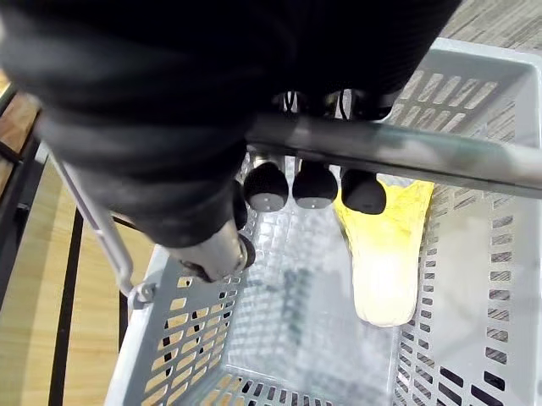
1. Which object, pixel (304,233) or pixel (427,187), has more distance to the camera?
Pixel (304,233)
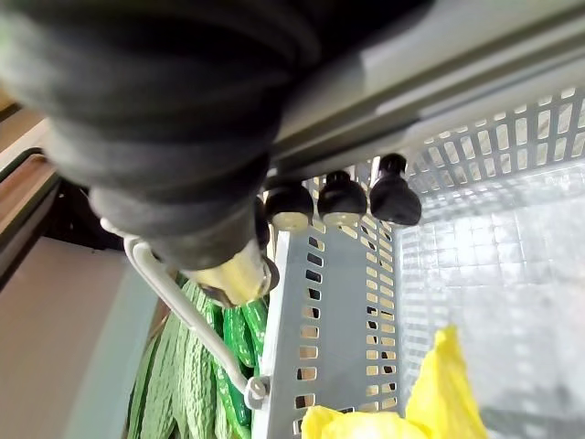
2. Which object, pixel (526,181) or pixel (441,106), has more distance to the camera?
Pixel (526,181)
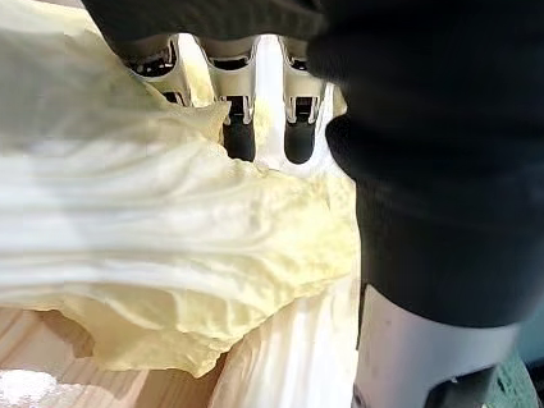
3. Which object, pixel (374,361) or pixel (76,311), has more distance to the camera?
Pixel (76,311)
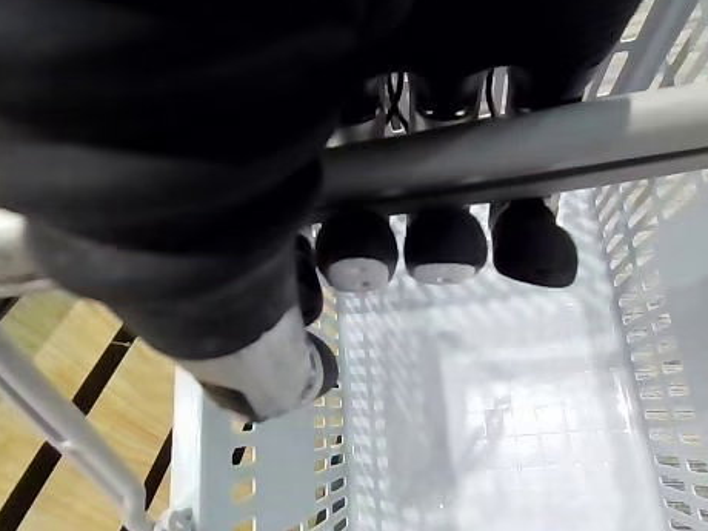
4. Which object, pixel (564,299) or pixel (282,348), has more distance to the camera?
Pixel (564,299)
